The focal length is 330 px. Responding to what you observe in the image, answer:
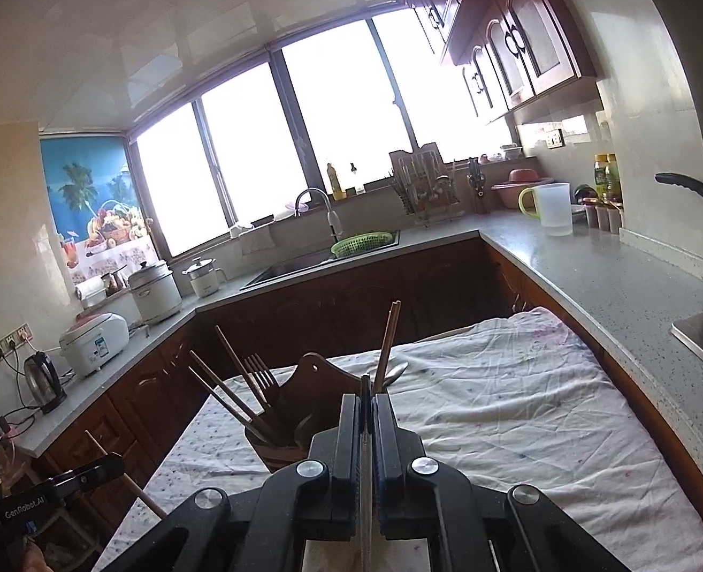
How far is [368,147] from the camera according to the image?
183.6 centimetres

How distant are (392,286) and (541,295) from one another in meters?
0.808

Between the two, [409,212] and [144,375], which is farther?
[409,212]

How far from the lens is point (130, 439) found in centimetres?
92.3

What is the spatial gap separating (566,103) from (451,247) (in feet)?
2.563

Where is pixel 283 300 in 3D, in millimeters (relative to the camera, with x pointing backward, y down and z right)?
(-1464, 61, -304)

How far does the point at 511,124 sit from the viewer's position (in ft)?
5.205

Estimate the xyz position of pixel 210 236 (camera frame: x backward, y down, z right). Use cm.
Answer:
(-205.4, -34.5, -94.1)

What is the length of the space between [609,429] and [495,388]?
180 mm

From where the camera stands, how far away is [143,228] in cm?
192.2

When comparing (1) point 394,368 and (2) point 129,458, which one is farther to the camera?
(2) point 129,458

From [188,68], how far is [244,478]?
2.137 m

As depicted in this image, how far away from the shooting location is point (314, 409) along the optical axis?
1.006 feet

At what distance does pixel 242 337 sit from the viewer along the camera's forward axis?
1.531 meters

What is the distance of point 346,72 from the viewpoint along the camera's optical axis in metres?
1.694

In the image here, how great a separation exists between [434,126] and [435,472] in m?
2.055

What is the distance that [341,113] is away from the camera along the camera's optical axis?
5.839 feet

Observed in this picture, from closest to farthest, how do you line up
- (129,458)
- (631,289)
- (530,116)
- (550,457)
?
(550,457) < (631,289) < (129,458) < (530,116)

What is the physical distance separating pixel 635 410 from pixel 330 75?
2.075 m

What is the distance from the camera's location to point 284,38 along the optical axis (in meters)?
1.595

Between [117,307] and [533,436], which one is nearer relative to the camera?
[533,436]

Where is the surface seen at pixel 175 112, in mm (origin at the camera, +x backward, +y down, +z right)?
(-1794, -1215, -1195)

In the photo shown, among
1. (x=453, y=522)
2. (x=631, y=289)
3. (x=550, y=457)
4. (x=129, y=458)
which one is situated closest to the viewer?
(x=453, y=522)
